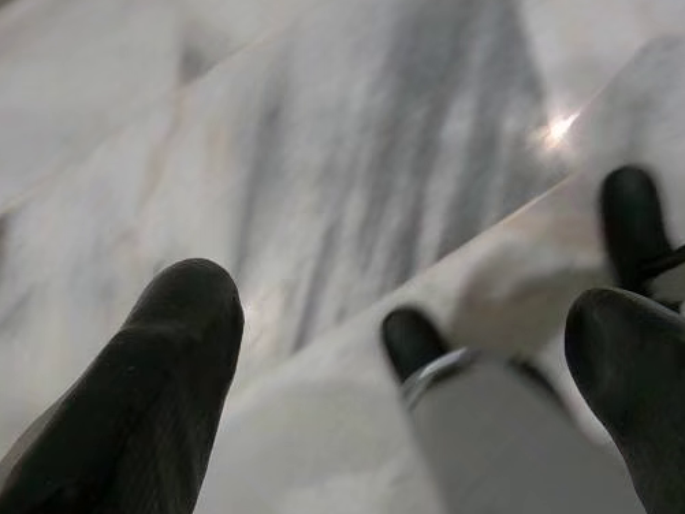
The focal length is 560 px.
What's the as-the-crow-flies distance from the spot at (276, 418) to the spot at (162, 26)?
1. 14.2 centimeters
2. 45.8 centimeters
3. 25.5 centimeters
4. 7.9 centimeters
2. 45.8 centimeters
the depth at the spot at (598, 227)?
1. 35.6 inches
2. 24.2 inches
2. 24.2 inches
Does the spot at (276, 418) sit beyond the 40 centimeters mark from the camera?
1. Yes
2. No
1. Yes
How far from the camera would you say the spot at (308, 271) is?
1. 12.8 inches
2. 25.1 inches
2. 25.1 inches
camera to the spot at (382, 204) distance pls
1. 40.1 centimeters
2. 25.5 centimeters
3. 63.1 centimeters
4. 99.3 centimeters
3. 63.1 centimeters
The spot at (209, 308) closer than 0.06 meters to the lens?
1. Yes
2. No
2. No
